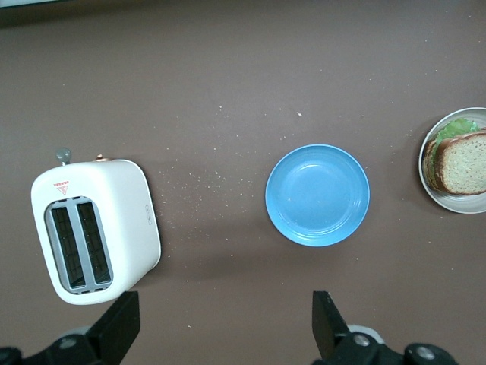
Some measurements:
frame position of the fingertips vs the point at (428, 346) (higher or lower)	Higher.
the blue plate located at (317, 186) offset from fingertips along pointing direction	0.418 m.
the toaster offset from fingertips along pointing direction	0.277 m.
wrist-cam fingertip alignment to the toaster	0.218 m to the left / 0.006 m up.
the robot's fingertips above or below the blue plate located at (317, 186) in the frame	Below.
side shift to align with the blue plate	0.151 m to the right.
